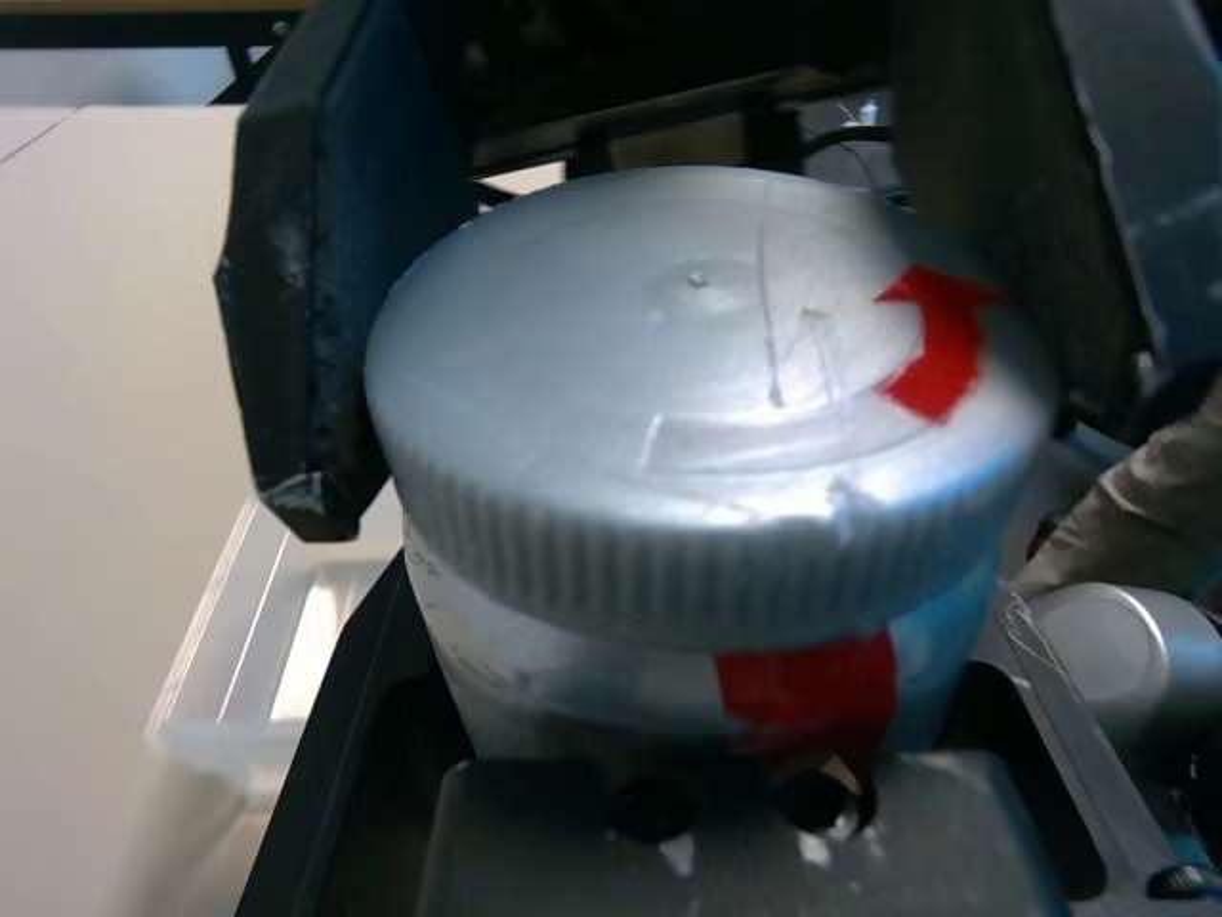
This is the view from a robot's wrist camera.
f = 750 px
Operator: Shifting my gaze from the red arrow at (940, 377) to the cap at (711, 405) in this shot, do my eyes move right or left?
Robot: left
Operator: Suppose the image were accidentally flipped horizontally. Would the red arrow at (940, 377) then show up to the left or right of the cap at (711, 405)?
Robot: left
